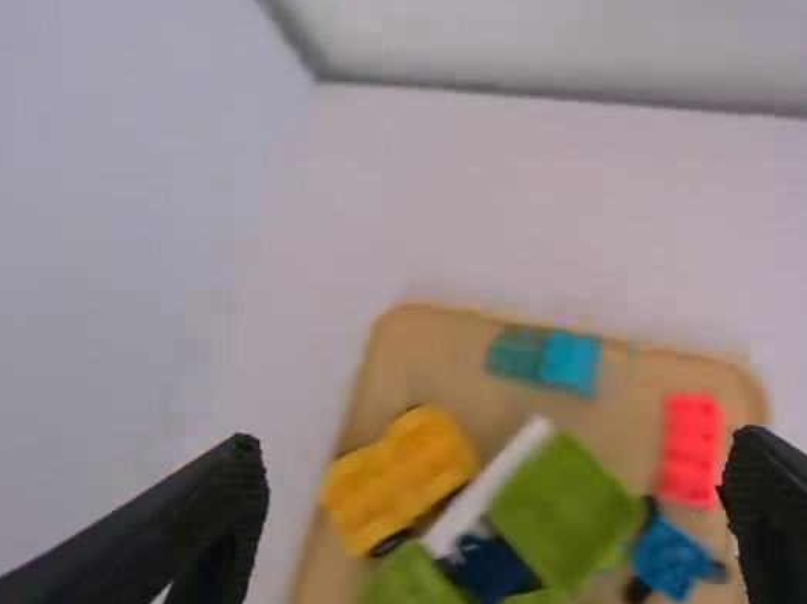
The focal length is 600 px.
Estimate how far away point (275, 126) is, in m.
0.508
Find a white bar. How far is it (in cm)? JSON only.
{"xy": [496, 488], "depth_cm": 34.1}
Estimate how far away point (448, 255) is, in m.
0.459
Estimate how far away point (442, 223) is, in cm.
47.1
